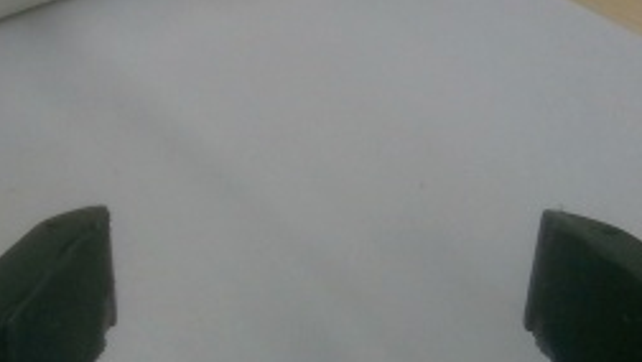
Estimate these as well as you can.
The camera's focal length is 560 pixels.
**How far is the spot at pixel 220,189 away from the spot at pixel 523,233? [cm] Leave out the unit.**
13.7

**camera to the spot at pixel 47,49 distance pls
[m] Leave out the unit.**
0.309

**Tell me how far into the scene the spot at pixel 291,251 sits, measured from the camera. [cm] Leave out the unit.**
23.6

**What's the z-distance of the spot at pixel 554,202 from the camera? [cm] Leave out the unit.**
26.6

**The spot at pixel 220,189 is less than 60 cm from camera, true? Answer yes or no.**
yes

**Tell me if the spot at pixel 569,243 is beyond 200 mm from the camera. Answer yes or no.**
no

